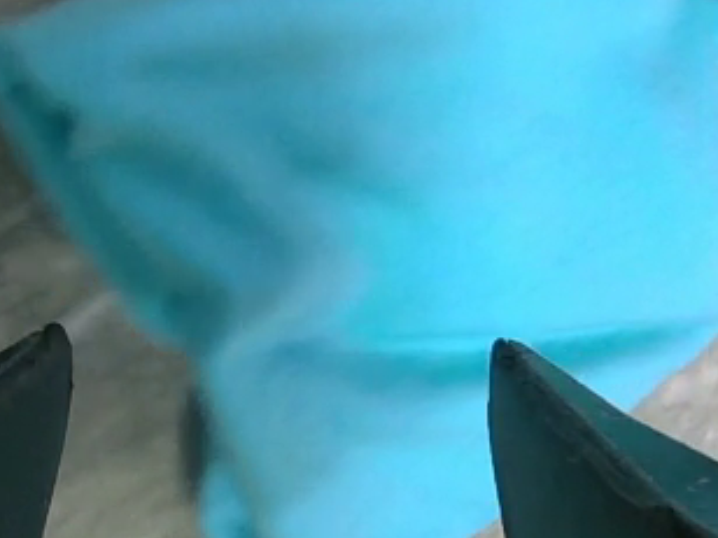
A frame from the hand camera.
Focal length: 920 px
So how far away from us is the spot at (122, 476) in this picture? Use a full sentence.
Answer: The distance from the camera to the spot at (122, 476) is 21.6 centimetres.
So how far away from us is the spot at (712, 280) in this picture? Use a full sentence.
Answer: The distance from the camera to the spot at (712, 280) is 28.1 centimetres.
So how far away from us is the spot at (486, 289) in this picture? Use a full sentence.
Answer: The distance from the camera to the spot at (486, 289) is 22.4 centimetres.
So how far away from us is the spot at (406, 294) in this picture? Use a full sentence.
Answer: The distance from the camera to the spot at (406, 294) is 20.9 centimetres.
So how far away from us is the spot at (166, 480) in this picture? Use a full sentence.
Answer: The distance from the camera to the spot at (166, 480) is 22.6 centimetres.
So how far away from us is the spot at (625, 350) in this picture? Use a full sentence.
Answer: The distance from the camera to the spot at (625, 350) is 26.9 centimetres.
